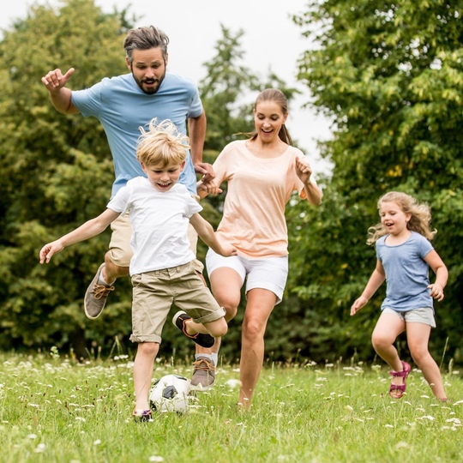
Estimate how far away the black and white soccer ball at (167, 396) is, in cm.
512.5
